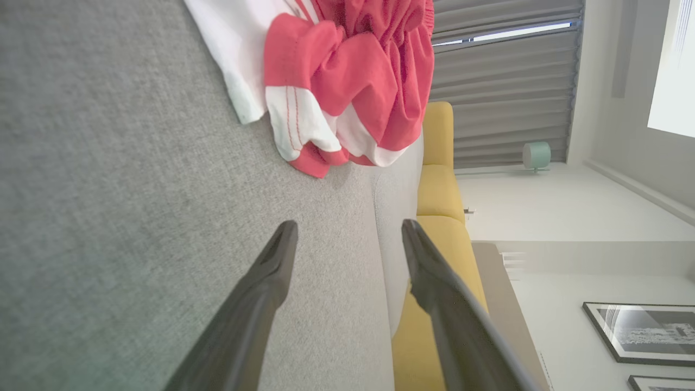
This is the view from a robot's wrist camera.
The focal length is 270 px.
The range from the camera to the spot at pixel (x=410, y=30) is 0.18 metres.
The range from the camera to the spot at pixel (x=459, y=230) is 1.57 metres.
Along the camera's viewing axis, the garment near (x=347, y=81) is 0.16 metres out.
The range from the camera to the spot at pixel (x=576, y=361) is 1.28 metres.
